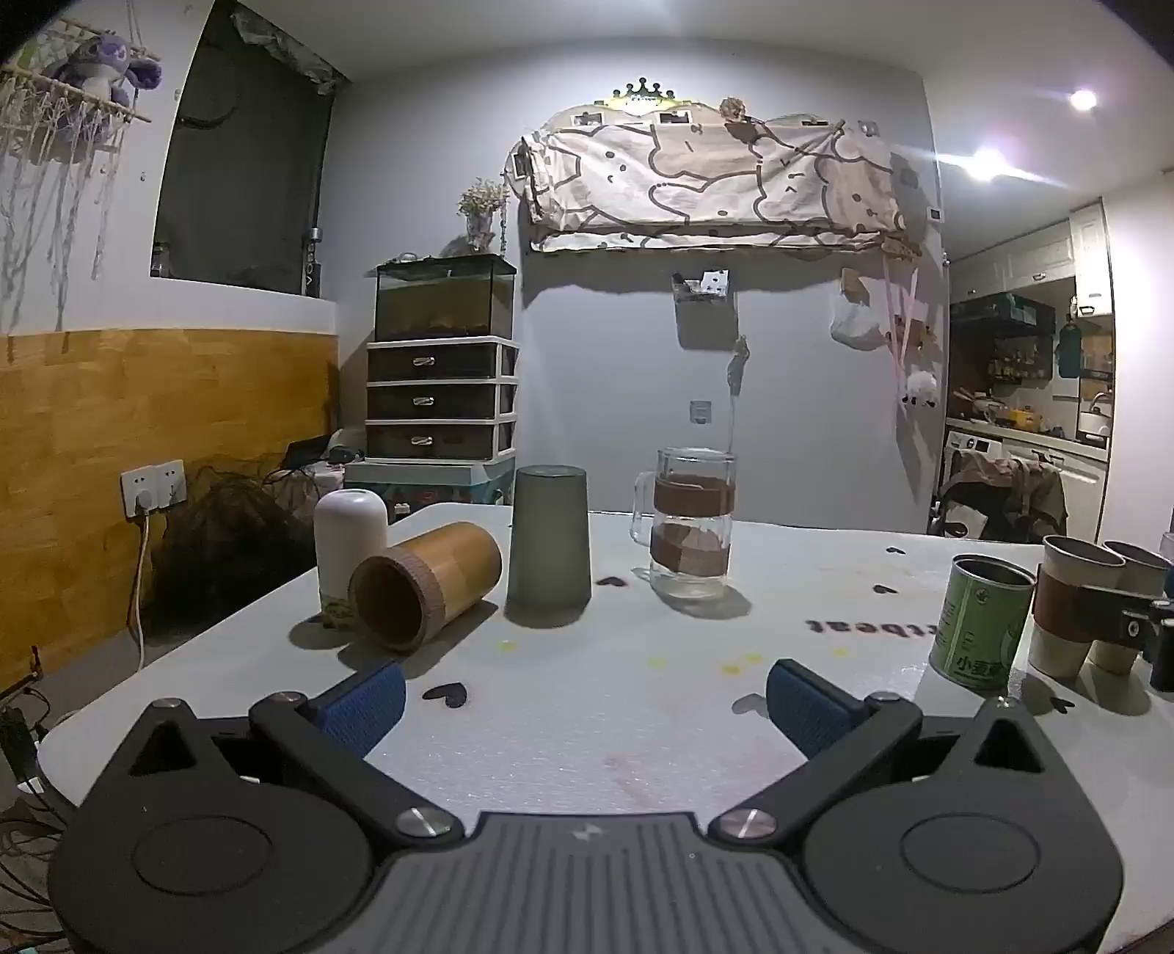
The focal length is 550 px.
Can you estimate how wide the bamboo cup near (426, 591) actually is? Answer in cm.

6.5 cm wide.

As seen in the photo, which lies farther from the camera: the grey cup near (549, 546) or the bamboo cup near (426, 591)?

The grey cup is the more distant one.

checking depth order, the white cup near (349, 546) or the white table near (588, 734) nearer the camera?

The white table is in front.

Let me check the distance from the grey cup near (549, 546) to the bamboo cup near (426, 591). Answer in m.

Looks like 0.129 m.

